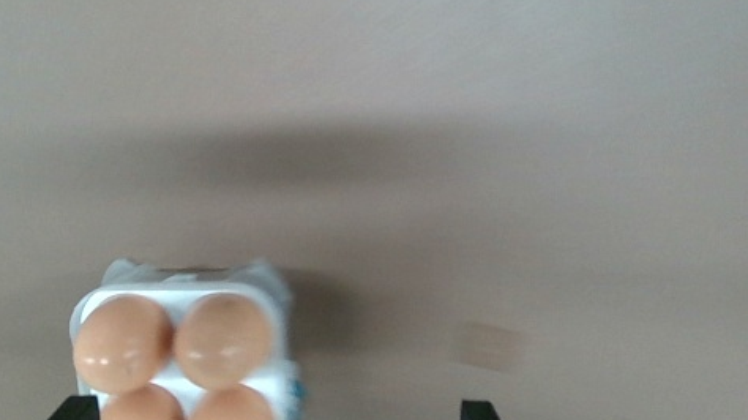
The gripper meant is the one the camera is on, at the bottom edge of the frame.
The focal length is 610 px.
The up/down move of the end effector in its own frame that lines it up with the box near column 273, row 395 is 49 mm down.
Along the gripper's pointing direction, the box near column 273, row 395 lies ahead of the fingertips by 114 mm.
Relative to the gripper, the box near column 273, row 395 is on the left.
